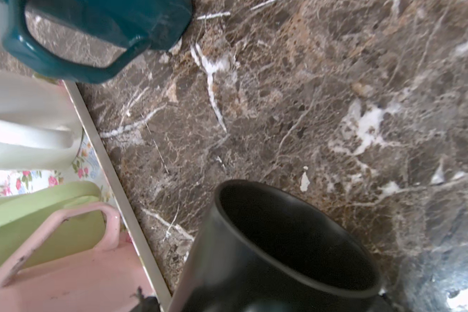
Q: Sorting the teal mug seen at x=124, y=1 and the white mug seen at x=4, y=119 by pixel x in ascending order, which comes first, the white mug seen at x=4, y=119 or the teal mug seen at x=124, y=1?
A: The white mug.
Q: To put a marker next to the white mug seen at x=4, y=119 on the side nearest the teal mug seen at x=124, y=1, should it go on the left or right of the white mug seen at x=4, y=119 in the photo?
A: Right.
